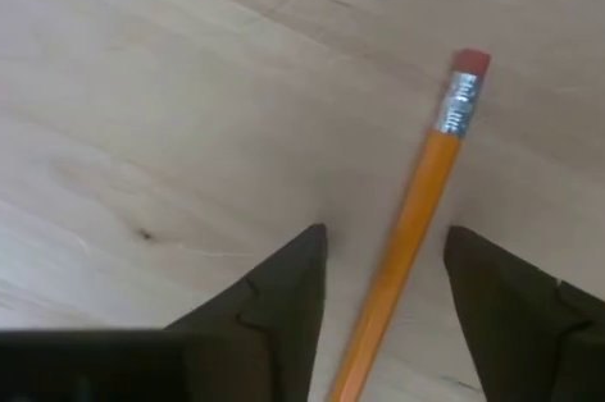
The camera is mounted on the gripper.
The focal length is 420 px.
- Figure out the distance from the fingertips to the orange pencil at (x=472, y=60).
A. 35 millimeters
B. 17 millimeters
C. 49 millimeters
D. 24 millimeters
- C
